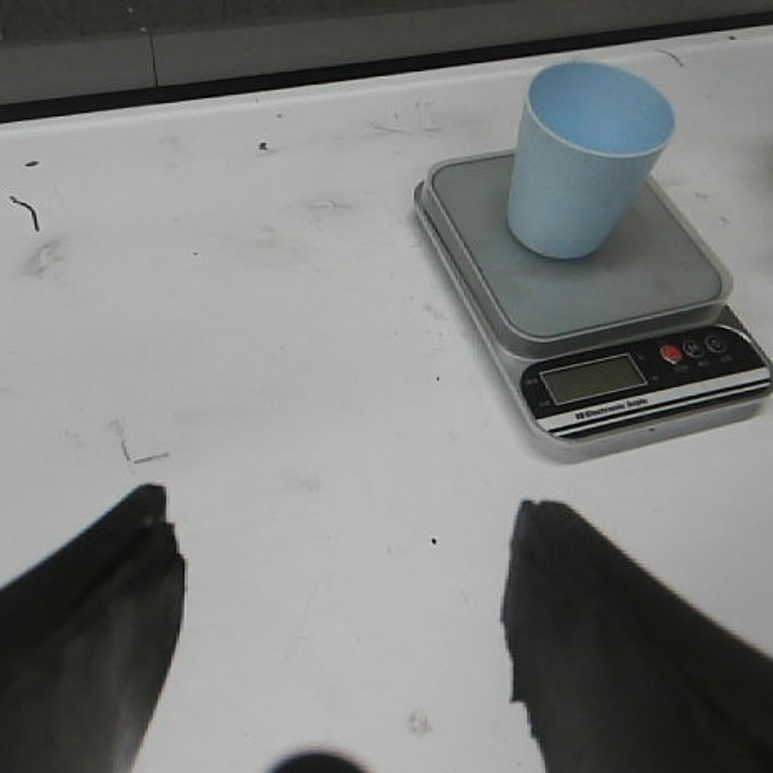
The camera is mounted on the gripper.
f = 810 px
- Tell me the width of the cup located at x=599, y=123 in the real world. (in inches)
- ~2.6 inches
- What's the depth of the scale located at x=620, y=349 in this frame (inches)?
- ~17.3 inches
- how far is the scale located at x=620, y=349 from the cup located at x=599, y=123 in real life
(in inches)
- ~4.8 inches
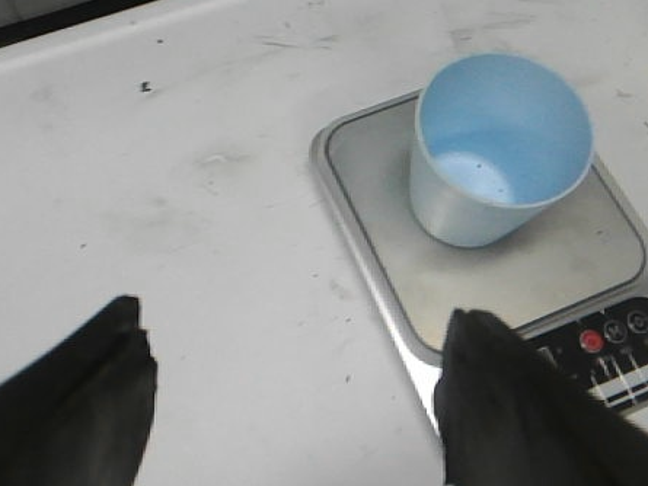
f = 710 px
- What's the depth of the cup located at x=504, y=133 in this frame (inches)?
- ~13.9 inches
- how far is the scale located at x=573, y=280 from the cup located at x=504, y=133 in real life
(in inches)
- ~3.3 inches
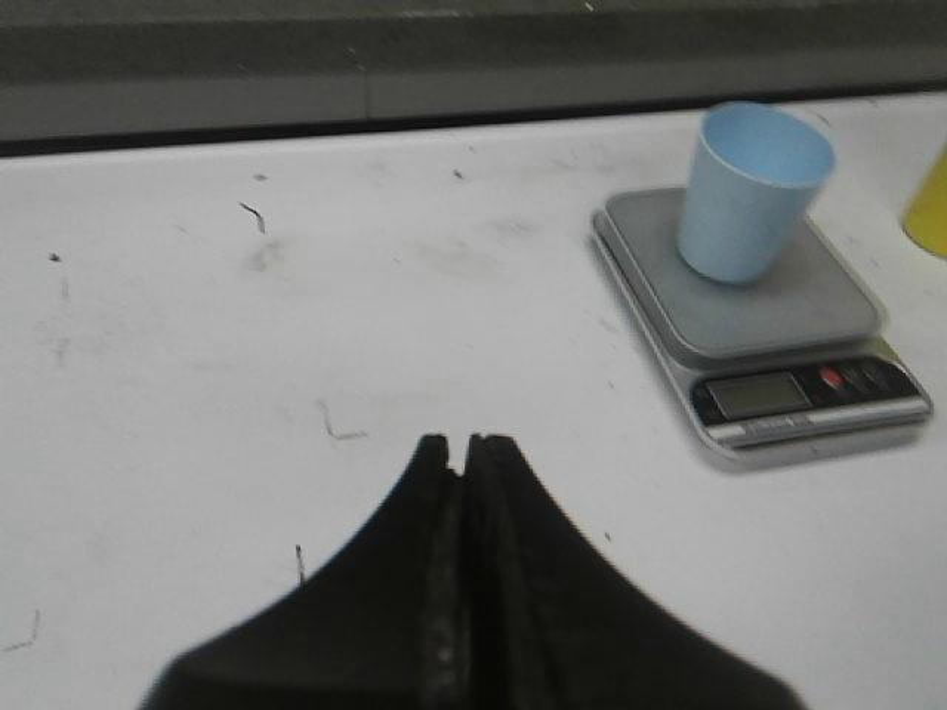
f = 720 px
- What's the depth of the scale located at x=780, y=369 in this frame (inches)?
- ~16.7 inches
- how far is the cup located at x=731, y=195 from the scale located at x=780, y=369 in real life
(in inches)
- ~4.2 inches
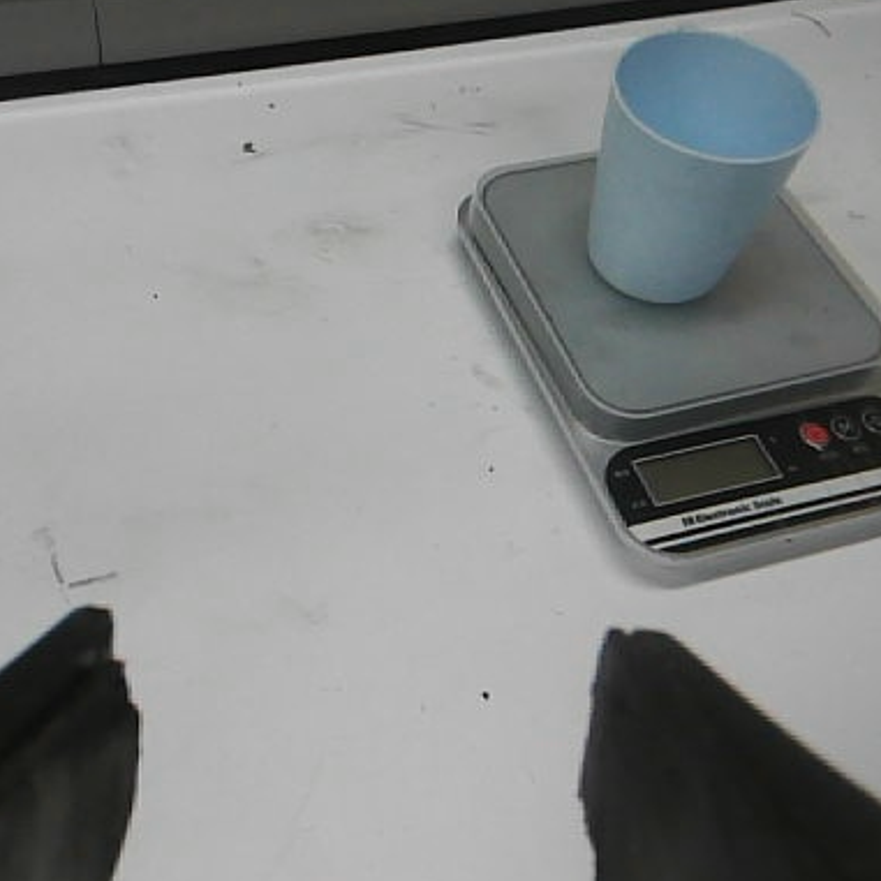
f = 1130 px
- What's the depth of the cup located at x=711, y=116 in this frame (inches)?
- ~17.5 inches
- how far is the scale located at x=741, y=424 from the cup located at x=711, y=116 in real life
(in inches)
- ~4.7 inches
